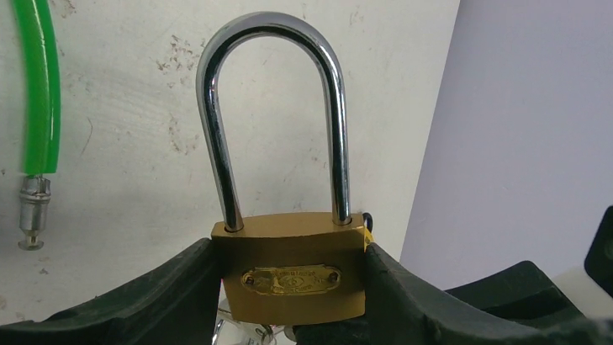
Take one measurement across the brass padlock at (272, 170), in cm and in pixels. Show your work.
Real size ~ 4.6 cm
Opposite edges: (215, 180), (348, 158)
Size in the image = sqrt((348 - 215)**2 + (180 - 158)**2) = 135 px
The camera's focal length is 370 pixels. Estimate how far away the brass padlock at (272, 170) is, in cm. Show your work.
Depth = focal length * real size / size in the image = 370 * 4.6 / 135 = 12.6 cm
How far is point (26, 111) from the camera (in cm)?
15.6
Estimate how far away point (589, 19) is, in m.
0.58
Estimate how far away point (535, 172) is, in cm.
60.1
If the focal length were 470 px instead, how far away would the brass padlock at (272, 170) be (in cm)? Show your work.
Depth = focal length * real size / size in the image = 470 * 4.6 / 135 = 16.0 cm
